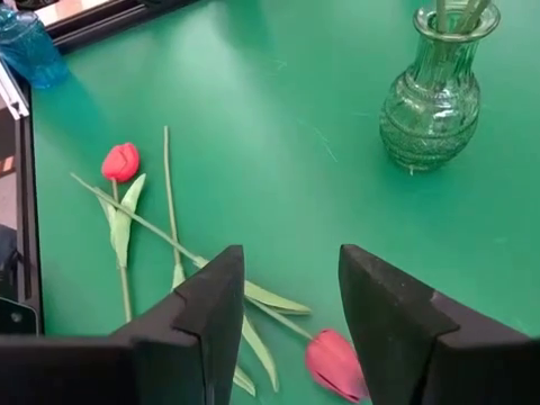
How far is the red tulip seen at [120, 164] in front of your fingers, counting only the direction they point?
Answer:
Estimated 26.5 centimetres.
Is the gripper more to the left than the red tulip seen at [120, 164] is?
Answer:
No.
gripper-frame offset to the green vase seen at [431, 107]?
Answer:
Move 11.7 centimetres right, 2.5 centimetres up and 18.1 centimetres forward.
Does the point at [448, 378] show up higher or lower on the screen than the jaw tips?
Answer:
The point at [448, 378] is lower in the frame.
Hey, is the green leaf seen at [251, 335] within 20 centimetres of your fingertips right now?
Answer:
Yes.
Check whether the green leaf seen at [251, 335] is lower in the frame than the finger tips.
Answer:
Yes.
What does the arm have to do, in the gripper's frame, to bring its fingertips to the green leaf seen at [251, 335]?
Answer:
The TCP reaches the green leaf seen at [251, 335] after a tool-frame translation of 1.6 centimetres left, 12.8 centimetres down and 11.5 centimetres forward.
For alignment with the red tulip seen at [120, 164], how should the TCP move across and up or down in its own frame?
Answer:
Aligning the claw with the red tulip seen at [120, 164] in the end effector's frame takes 15.1 centimetres left and 4.2 centimetres down.
